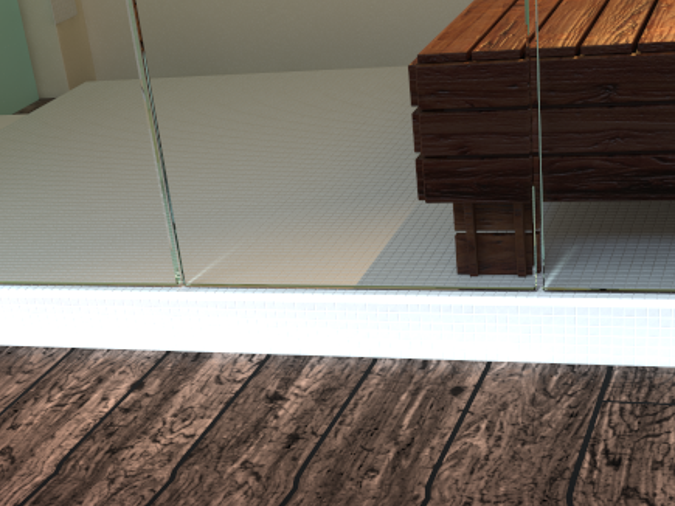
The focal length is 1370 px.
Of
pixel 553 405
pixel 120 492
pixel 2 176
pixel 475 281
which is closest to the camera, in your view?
pixel 120 492

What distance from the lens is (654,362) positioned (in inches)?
96.5

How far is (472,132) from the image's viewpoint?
2399mm

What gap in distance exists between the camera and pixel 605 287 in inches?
96.3

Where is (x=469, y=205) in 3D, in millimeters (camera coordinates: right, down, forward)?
(227, -79, 2453)

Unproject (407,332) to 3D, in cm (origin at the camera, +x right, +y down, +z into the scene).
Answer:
(13, 15, 256)

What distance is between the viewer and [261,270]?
8.59ft

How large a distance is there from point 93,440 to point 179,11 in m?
0.76

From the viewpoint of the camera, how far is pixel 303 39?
7.93 ft

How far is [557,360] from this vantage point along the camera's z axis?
98.3 inches

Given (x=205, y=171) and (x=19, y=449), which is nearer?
(x=19, y=449)

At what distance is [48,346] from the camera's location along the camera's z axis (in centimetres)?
280

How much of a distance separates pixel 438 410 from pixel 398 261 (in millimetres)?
311

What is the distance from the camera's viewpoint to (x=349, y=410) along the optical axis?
2392 mm

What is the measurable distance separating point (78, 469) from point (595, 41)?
3.56 ft

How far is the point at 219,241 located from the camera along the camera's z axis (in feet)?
8.59

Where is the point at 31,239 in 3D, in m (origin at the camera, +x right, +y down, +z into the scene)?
(-0.61, -0.03, 2.73)

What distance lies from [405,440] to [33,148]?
94cm

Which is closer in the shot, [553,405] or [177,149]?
[553,405]

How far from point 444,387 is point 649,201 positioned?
46 centimetres

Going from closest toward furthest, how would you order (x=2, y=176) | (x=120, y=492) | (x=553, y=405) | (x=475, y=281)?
(x=120, y=492) → (x=553, y=405) → (x=475, y=281) → (x=2, y=176)

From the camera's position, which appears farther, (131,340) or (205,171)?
(131,340)

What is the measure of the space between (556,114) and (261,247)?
596 mm
